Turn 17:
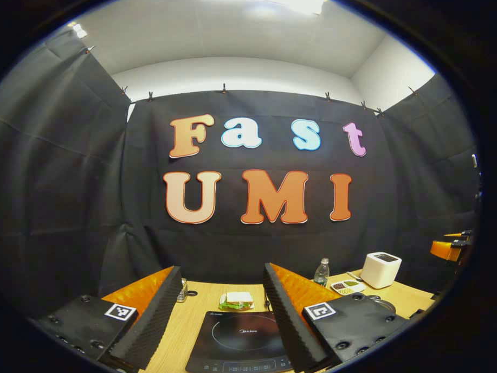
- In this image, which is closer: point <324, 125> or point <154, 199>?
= point <154, 199>
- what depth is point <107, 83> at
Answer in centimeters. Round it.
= 55
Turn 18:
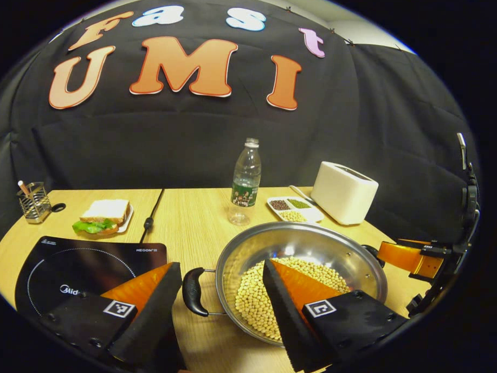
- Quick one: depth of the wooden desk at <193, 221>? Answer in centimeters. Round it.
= 38
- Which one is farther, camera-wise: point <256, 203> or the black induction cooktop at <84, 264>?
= point <256, 203>
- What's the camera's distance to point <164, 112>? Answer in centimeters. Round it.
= 48
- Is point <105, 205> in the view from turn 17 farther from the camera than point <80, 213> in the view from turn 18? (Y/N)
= Y
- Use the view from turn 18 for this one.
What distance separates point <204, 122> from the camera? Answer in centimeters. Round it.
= 55
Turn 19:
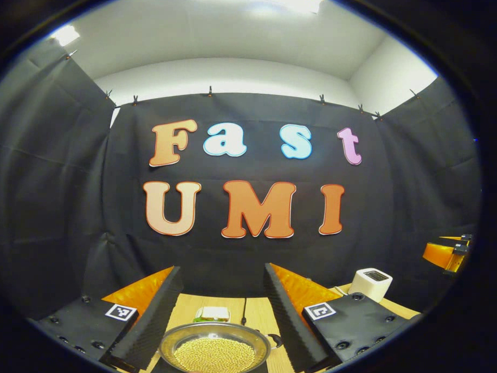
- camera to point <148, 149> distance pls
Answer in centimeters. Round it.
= 84
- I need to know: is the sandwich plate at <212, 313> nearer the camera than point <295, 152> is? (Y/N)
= Y
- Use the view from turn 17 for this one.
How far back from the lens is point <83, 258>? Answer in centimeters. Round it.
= 41
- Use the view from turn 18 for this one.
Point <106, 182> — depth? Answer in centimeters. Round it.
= 48
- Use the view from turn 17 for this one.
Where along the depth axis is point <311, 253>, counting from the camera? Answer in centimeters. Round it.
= 86
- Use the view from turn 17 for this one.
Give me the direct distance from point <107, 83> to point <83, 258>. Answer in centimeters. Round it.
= 104
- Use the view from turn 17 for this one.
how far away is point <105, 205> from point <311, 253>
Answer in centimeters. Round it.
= 112
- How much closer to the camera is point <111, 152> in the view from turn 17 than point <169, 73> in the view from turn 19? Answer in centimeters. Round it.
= 31
